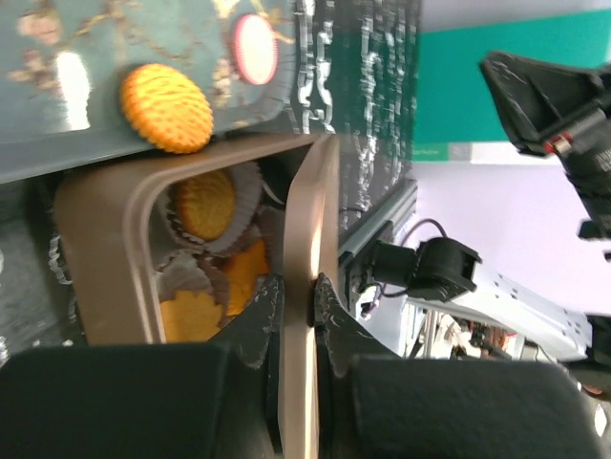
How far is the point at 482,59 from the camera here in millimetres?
307

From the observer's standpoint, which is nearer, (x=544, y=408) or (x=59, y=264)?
(x=544, y=408)

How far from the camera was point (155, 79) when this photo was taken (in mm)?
181

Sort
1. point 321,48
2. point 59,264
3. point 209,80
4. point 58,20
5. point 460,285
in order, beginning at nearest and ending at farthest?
point 58,20
point 59,264
point 209,80
point 321,48
point 460,285

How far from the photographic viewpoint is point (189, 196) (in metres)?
0.225

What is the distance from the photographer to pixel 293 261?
5.22 inches

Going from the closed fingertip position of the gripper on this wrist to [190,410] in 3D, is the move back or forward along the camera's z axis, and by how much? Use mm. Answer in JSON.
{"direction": "back", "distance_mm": 111}

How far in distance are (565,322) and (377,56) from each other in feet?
1.450

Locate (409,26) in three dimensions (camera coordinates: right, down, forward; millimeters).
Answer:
(166, -335, 598)

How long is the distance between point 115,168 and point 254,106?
0.424ft

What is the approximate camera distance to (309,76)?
1.147 ft

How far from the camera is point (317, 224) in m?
0.137

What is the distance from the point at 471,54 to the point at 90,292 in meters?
0.706

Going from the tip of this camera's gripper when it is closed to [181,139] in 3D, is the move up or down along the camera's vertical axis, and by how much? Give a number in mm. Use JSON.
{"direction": "up", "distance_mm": 66}

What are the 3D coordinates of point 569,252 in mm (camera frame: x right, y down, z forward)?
(537, 41, 753)

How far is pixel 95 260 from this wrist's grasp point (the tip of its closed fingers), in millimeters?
96

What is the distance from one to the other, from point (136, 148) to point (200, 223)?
0.228 feet

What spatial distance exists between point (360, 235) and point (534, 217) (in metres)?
0.441

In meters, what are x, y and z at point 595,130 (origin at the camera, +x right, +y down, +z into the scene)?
(0.230, -0.081, 0.293)

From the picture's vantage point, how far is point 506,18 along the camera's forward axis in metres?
0.626

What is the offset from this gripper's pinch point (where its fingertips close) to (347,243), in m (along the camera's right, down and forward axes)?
(0.058, -0.005, 0.362)

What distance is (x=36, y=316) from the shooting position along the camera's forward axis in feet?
0.558

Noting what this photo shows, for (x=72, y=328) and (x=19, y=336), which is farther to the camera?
(x=72, y=328)

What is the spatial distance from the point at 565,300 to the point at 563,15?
1.810ft

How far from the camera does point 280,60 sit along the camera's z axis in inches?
11.10

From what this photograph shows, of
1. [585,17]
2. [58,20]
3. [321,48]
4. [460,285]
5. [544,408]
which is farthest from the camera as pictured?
[585,17]

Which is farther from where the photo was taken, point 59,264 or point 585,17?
point 585,17
